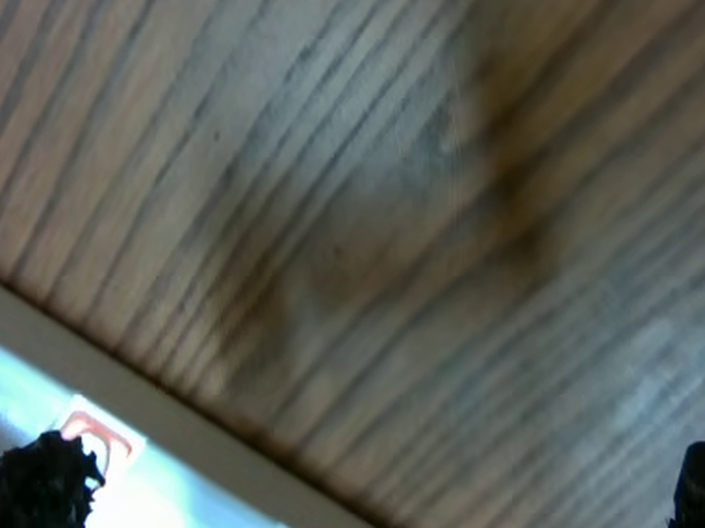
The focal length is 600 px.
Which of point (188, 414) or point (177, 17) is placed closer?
point (177, 17)

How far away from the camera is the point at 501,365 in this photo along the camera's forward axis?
5.41 inches

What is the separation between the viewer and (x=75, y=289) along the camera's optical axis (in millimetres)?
148

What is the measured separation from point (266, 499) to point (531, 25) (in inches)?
4.63

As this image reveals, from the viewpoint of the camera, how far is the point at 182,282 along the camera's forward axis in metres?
0.143

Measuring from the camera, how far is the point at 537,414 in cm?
14.0

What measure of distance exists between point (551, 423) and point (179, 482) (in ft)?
0.282

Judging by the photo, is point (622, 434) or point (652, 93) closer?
point (652, 93)

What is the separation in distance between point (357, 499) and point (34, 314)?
0.298 feet

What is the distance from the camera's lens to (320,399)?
0.147 meters

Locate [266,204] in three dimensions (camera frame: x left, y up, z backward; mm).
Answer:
(19, 13, -134)

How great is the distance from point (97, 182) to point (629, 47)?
116 millimetres

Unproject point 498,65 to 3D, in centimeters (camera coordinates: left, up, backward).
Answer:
(-2.9, 4.0, -11.7)

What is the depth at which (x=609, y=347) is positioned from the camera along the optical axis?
132 mm

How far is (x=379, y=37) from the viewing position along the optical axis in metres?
0.120

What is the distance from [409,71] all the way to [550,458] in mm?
96

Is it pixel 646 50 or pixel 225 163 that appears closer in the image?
pixel 646 50

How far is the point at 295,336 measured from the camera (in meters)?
0.143

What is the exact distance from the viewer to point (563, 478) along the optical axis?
14.4cm

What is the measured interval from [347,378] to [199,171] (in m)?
0.059

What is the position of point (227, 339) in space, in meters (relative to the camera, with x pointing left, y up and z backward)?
(0.030, -0.018, -0.146)
